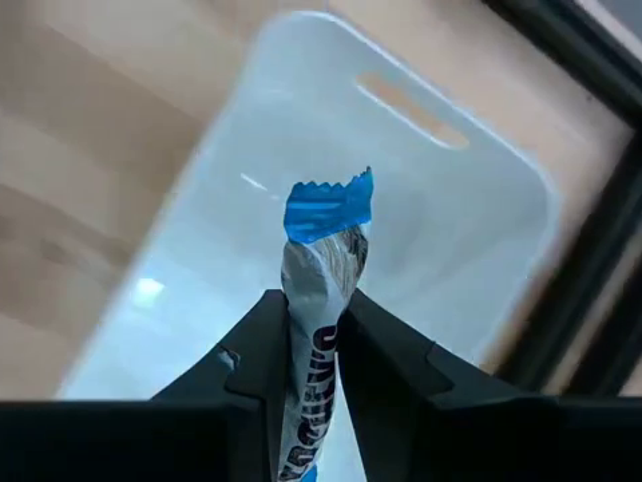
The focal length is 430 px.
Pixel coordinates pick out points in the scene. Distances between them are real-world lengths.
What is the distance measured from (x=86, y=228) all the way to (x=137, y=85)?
0.243 feet

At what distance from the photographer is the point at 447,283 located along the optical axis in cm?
21.5

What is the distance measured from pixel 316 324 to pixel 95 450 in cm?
5.9

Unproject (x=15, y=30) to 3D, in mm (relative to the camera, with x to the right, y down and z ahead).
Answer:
(-139, -96, 183)

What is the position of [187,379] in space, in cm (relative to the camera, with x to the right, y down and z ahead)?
(-2.0, 2.0, 6.2)

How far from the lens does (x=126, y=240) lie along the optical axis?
0.210m

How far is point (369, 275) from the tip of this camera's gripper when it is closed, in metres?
0.130

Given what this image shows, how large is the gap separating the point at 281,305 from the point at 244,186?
136 mm

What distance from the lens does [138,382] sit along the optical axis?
0.220 m

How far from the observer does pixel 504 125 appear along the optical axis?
0.264 meters

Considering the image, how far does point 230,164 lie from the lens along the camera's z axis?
217 millimetres

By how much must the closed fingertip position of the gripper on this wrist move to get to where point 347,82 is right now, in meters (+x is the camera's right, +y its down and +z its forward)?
(0.011, -0.086, 0.078)

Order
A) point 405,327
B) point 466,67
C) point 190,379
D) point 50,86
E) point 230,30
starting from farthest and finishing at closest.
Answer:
point 466,67
point 230,30
point 50,86
point 405,327
point 190,379

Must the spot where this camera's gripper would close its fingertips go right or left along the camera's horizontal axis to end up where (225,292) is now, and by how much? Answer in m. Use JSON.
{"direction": "left", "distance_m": 0.050}

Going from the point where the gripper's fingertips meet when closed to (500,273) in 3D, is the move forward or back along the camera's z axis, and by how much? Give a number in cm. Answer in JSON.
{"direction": "forward", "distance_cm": 8.3}

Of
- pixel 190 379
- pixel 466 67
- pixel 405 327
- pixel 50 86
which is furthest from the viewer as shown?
pixel 466 67

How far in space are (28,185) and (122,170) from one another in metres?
0.044

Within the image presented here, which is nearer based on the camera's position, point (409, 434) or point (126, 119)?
point (409, 434)

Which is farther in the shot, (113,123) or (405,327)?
(113,123)

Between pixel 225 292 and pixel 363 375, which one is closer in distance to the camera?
pixel 363 375

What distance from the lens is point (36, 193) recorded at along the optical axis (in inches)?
7.67

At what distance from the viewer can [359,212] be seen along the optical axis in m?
0.092

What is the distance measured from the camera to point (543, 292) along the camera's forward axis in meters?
0.286

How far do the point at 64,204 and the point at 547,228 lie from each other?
0.215 metres

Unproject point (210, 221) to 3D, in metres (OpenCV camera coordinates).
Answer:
(-0.057, -0.010, 0.219)

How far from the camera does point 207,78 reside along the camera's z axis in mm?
211

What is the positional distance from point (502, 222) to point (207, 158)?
0.139 meters
